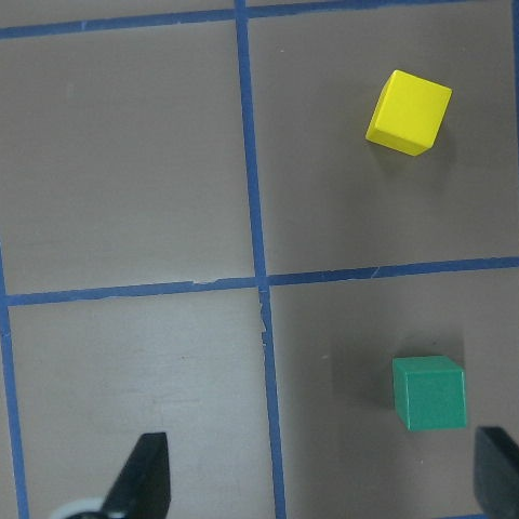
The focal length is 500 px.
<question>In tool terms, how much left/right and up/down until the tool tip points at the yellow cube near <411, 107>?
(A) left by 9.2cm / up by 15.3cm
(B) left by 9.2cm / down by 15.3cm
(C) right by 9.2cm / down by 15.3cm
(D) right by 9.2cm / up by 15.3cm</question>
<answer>D</answer>
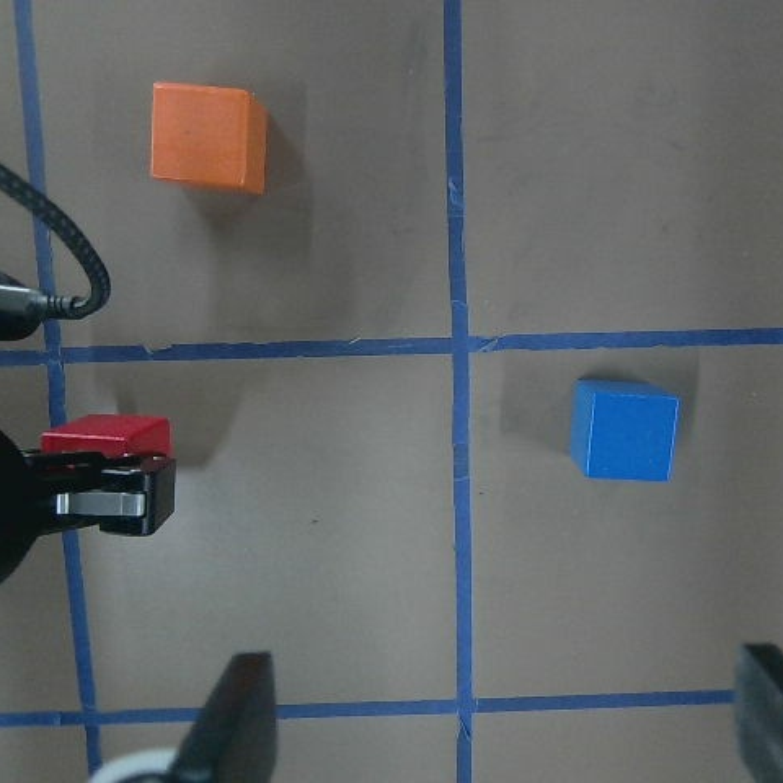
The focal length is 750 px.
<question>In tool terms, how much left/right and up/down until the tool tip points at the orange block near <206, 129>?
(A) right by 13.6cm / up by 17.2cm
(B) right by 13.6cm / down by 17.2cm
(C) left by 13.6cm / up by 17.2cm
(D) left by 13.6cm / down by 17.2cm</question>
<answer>C</answer>
